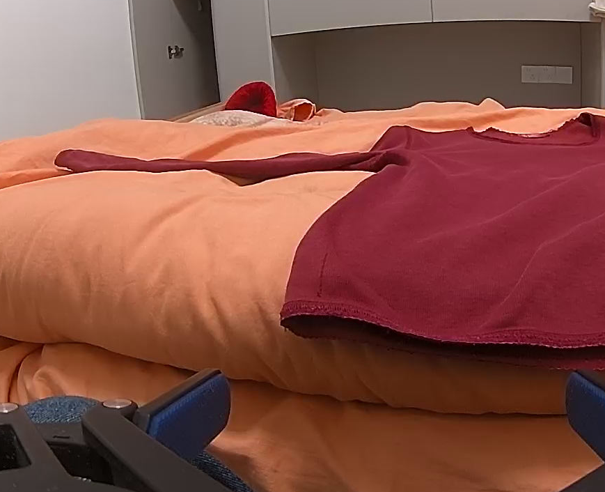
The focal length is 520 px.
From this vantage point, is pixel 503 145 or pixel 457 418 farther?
pixel 503 145

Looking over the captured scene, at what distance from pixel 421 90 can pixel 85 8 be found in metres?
1.601

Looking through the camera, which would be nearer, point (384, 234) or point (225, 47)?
point (384, 234)

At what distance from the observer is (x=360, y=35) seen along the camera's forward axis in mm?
2422

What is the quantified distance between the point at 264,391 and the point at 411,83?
7.729 ft

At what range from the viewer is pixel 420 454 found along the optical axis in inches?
10.40

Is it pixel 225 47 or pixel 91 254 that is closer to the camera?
pixel 91 254

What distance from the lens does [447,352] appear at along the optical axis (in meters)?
0.240

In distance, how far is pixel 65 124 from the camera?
1.799m

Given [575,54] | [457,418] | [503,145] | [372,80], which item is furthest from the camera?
[372,80]

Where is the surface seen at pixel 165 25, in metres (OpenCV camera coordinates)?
(-0.668, -1.000, 2.212)

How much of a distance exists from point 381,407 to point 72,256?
24.1 centimetres

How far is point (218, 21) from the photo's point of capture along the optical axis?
2132 millimetres

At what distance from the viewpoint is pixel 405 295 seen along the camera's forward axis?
265mm

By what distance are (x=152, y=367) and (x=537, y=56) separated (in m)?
2.393

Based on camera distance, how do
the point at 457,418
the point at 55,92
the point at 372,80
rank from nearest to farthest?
1. the point at 457,418
2. the point at 55,92
3. the point at 372,80

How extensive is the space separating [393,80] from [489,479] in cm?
243.5

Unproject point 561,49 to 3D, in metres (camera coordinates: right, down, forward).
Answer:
(1.184, -0.945, 2.116)

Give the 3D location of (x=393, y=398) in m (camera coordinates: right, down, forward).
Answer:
(0.049, 0.084, 0.276)

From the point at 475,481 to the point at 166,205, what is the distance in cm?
28.8

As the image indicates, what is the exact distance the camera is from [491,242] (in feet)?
0.966

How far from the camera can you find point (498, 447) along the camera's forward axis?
0.250 meters

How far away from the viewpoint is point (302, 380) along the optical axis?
0.298m
